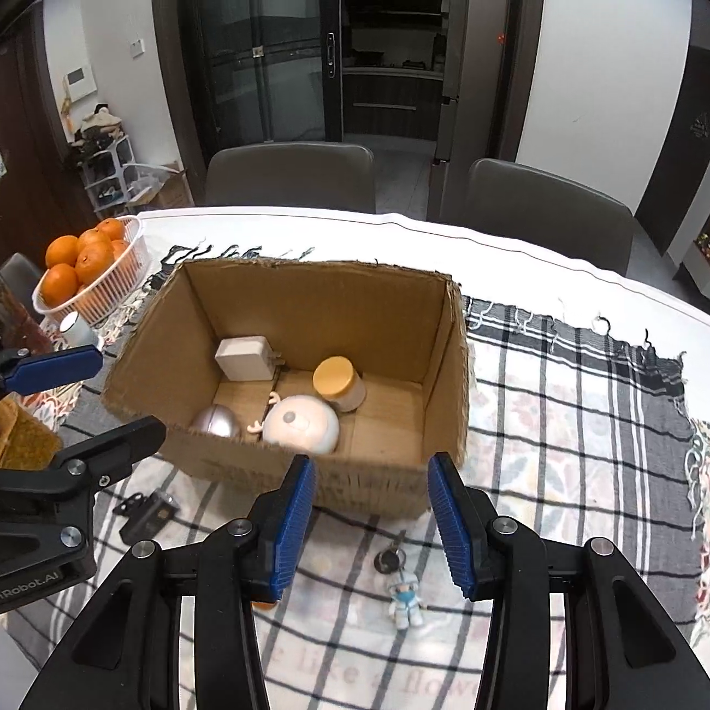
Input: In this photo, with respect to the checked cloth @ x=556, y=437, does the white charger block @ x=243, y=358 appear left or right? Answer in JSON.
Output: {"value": "left"}
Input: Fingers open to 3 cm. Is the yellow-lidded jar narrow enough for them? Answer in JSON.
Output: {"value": false}
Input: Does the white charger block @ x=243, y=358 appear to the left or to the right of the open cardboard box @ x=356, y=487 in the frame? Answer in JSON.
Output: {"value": "left"}
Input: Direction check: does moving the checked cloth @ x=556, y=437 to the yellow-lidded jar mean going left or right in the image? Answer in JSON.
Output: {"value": "left"}
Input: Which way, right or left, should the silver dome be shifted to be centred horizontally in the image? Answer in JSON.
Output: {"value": "right"}
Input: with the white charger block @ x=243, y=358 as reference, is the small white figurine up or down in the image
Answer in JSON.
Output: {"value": "down"}
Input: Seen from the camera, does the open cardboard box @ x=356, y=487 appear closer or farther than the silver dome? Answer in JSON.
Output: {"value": "closer"}
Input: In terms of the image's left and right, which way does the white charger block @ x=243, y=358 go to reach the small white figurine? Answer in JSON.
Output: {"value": "right"}
